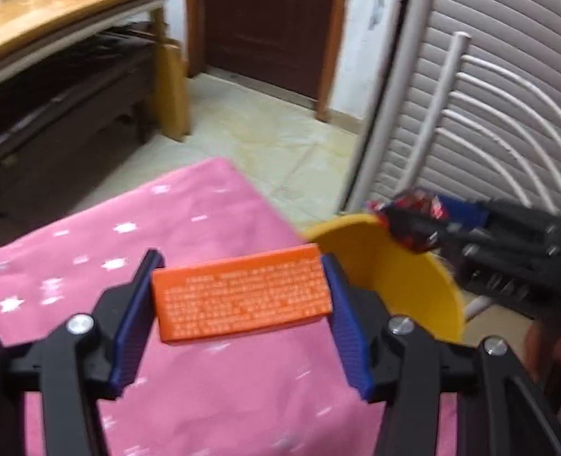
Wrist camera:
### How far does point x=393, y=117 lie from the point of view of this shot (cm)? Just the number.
84.8

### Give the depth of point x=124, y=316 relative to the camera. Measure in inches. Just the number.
3.2

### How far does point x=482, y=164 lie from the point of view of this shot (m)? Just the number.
0.805

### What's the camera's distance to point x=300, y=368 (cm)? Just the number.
20.6

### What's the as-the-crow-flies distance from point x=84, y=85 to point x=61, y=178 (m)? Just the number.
0.501

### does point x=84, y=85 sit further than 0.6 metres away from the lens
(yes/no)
Yes.

